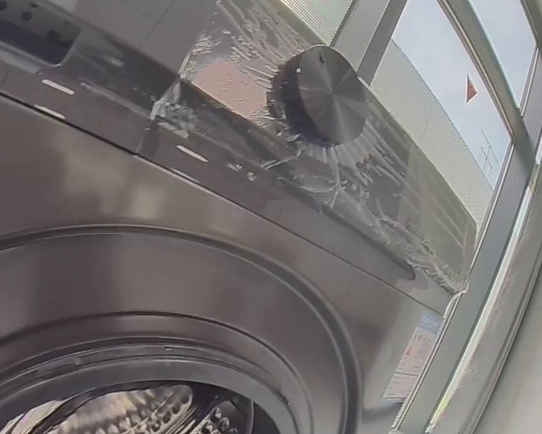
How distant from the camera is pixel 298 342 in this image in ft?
0.805

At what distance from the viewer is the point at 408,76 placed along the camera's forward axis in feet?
4.022

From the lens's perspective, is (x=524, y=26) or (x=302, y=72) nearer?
(x=302, y=72)

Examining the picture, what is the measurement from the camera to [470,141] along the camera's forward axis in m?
1.614

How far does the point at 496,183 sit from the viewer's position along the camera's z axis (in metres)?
1.901

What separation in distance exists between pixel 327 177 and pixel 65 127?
0.466 ft

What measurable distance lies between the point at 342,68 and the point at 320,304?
0.156m

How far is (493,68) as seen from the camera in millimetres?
1568

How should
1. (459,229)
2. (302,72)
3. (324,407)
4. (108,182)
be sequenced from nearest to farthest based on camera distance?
(108,182)
(302,72)
(324,407)
(459,229)

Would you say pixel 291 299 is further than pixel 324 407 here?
No

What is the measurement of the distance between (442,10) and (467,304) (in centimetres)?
151.9

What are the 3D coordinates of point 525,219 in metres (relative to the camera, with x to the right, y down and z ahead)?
(1.568, -0.047, 1.866)

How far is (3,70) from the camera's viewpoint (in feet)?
0.391

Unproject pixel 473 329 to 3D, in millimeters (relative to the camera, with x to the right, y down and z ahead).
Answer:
(1171, 610, 1745)

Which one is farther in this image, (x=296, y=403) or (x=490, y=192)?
(x=490, y=192)

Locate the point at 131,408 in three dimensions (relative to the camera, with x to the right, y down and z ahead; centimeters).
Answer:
(-23.2, 29.9, 48.4)

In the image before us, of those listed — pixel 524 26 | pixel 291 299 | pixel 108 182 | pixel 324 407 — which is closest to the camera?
pixel 108 182

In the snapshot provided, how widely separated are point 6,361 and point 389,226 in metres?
0.258

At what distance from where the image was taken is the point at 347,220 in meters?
0.234

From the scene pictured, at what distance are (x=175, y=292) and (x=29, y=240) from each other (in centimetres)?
8.1

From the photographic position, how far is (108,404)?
18.07 inches

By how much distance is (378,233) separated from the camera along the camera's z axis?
25.3 cm

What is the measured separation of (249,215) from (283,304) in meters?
0.072
